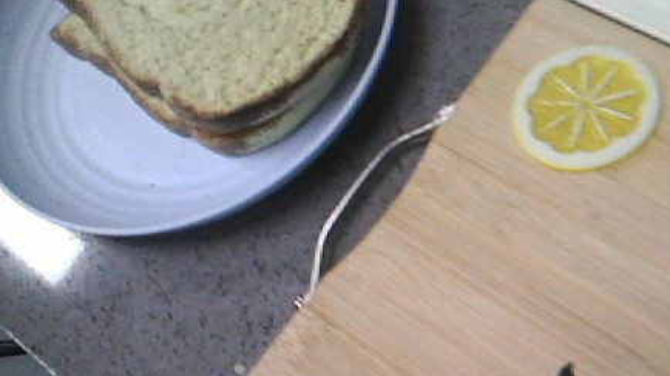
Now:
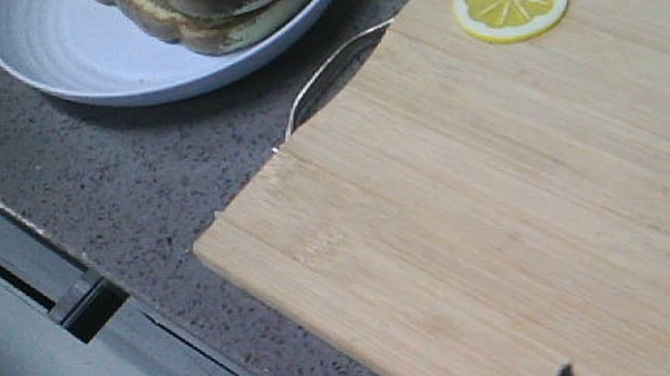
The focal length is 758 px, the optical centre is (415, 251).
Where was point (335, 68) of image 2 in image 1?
[369, 179]
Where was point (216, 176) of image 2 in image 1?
[236, 316]
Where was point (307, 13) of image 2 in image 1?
[334, 125]
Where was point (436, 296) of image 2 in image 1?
out of view
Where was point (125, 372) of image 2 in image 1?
hidden
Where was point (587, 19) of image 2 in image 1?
out of view
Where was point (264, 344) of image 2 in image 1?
out of view
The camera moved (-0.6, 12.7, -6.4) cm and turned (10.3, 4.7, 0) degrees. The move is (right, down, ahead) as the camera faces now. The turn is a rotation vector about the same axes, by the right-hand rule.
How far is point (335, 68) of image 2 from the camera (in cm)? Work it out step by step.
Same point in image 1: (369, 179)
Lens distortion: small
With the camera's turn undone = (369, 179) rotated by (-10.3, -4.7, 0) degrees = (306, 316)
Disparity in y = 316 − 68 = 248 px
Pixels from centre = 316 − 251 = 65 px
Depth = (focal length × move down − pixels from centre × move ahead) ÷ disparity = (758 × 12.7 − 65 × (-6.4)) ÷ 248 = (9626.6 − (-416)) ÷ 248 = 10042.6 ÷ 248 = 40.5 cm
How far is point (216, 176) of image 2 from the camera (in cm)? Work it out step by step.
Same point in image 1: (236, 316)
Lens distortion: small
With the camera's turn undone = (236, 316) rotated by (-10.3, -4.7, 0) degrees = (162, 460)
Disparity in y = 460 − 176 = 284 px
Pixels from centre = 460 − 251 = 209 px
Depth = (focal length × move down − pixels from centre × move ahead) ÷ disparity = (758 × 12.7 − 209 × (-6.4)) ÷ 284 = (9626.6 − (-1337.6)) ÷ 284 = 10964.2 ÷ 284 = 38.6 cm
